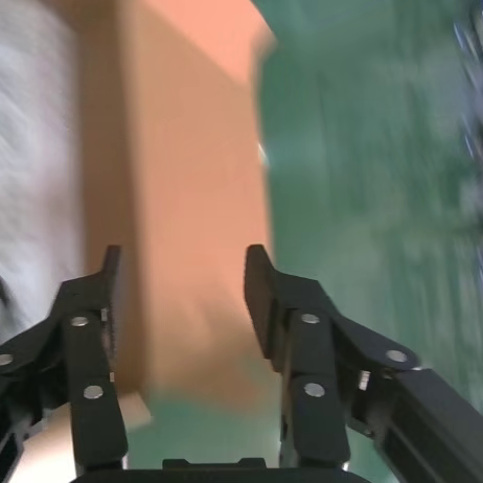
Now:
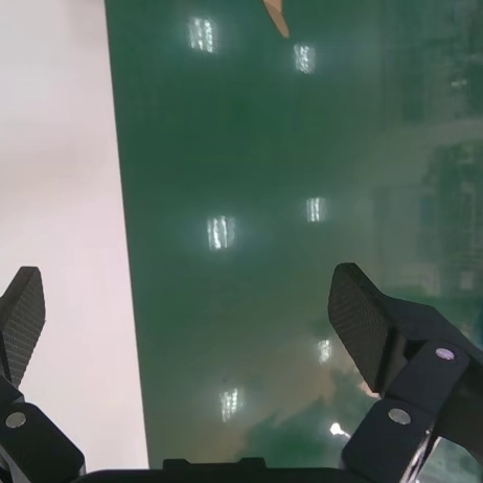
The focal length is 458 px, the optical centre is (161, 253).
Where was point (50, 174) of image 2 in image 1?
out of view
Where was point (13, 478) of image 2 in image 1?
on the gripper
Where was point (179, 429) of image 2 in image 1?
out of view
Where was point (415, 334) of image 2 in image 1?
on the gripper
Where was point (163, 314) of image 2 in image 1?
out of view
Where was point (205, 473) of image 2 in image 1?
on the gripper
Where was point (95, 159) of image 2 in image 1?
out of view
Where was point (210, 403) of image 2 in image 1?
out of view
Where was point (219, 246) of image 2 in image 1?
out of view
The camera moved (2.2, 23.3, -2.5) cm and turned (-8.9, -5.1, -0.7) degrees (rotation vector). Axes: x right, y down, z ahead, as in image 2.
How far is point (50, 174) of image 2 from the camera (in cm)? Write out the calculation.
Same point in image 1: out of view, so can't triangulate
Depth ≈ 30.0 cm
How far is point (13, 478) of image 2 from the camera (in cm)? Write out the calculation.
Same point in image 1: it moves with the camera, so can't triangulate
Depth ≈ 7.8 cm
